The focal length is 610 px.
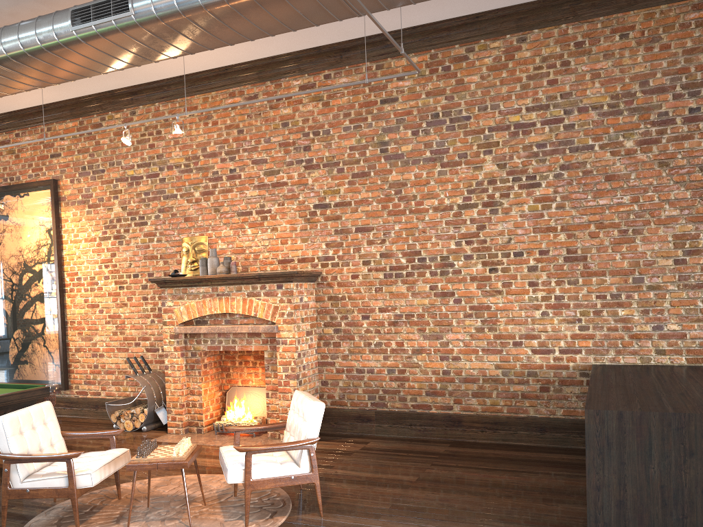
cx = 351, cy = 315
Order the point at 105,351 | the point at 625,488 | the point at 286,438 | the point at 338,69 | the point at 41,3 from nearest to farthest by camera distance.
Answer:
the point at 625,488
the point at 286,438
the point at 41,3
the point at 338,69
the point at 105,351

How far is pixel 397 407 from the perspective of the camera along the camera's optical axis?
22.4 feet

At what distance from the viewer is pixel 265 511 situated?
4.60m

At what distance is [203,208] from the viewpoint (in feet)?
25.3

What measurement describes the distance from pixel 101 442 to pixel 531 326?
5.03m

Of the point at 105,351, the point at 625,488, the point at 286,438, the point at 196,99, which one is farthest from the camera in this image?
the point at 105,351

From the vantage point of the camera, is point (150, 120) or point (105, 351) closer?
point (150, 120)

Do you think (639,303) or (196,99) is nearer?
(639,303)

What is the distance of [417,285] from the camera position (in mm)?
6675

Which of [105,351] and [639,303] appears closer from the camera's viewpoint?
[639,303]

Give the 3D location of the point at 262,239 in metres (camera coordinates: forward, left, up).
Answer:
(7.40, 1.08, 0.92)

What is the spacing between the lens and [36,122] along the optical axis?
8707 millimetres

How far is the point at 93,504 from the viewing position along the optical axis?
4.92 meters

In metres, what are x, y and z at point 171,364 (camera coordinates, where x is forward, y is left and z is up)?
(7.34, 2.17, -0.59)

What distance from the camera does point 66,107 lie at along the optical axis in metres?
8.38

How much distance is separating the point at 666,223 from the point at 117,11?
504 centimetres

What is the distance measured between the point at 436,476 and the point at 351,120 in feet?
13.1

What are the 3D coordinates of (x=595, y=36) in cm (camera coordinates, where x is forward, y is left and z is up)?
(587, -235, 269)

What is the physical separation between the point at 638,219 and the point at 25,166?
26.9 feet

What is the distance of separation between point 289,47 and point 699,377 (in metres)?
5.29

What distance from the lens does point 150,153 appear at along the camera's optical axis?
7989mm

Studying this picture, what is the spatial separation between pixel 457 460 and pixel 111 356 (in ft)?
16.8

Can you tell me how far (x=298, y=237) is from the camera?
721cm
